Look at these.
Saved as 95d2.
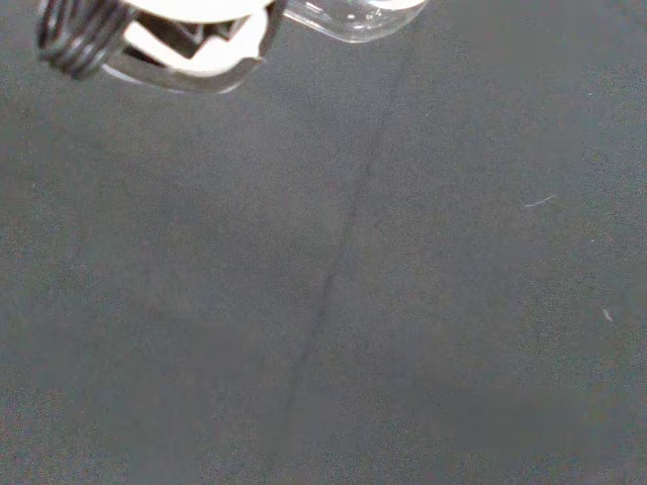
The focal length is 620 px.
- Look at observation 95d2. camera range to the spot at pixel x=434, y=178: 39 cm
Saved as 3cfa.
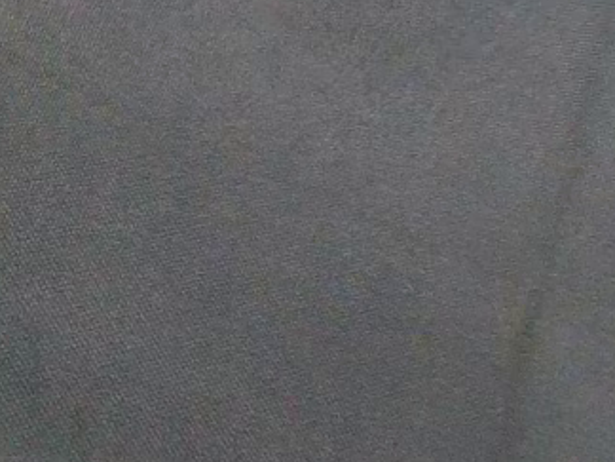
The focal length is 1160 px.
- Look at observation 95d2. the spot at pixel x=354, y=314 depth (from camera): 33 cm
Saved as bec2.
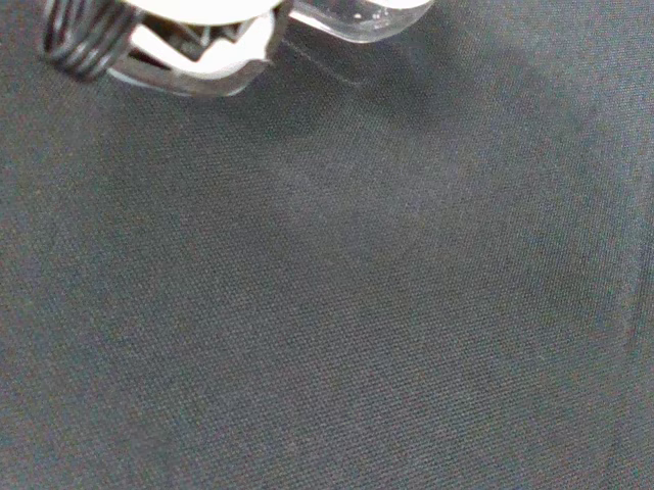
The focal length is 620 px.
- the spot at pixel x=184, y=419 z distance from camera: 12 cm
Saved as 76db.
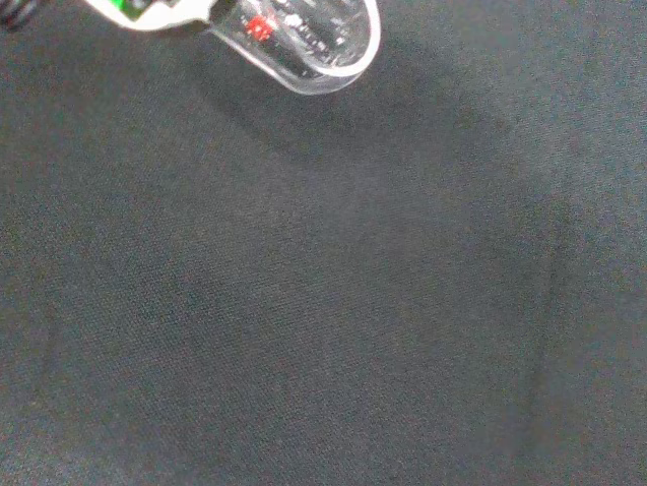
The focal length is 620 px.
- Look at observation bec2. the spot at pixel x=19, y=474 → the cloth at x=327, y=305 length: 6 cm
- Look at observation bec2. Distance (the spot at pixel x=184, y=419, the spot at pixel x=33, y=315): 3 cm
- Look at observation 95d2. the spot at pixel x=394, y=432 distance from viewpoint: 32 cm
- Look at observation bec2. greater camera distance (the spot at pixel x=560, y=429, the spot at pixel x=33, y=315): the spot at pixel x=560, y=429
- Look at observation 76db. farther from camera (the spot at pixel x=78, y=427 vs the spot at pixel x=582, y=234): the spot at pixel x=582, y=234
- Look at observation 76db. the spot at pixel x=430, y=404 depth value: 17 cm
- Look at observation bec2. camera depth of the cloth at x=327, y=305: 13 cm
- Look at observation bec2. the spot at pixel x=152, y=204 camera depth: 13 cm
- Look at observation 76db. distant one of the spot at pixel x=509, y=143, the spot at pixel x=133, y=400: the spot at pixel x=509, y=143
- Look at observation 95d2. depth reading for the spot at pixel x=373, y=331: 34 cm
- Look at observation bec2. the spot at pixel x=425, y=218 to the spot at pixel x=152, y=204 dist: 6 cm
